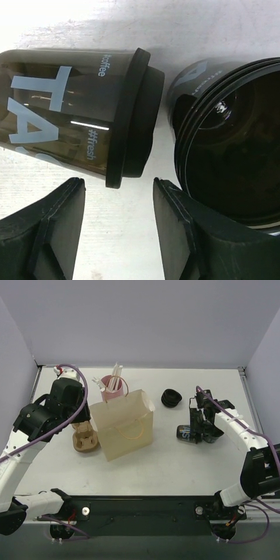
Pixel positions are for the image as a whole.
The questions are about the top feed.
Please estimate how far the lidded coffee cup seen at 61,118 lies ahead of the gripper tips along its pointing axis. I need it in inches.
The lidded coffee cup seen at 61,118 is 0.3 inches ahead.
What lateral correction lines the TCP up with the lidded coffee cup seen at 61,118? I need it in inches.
Something like 1.0 inches to the left.
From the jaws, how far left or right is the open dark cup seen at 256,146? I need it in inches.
Should be 3.7 inches to the right.
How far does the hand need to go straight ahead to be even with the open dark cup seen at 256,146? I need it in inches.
1.1 inches or so.
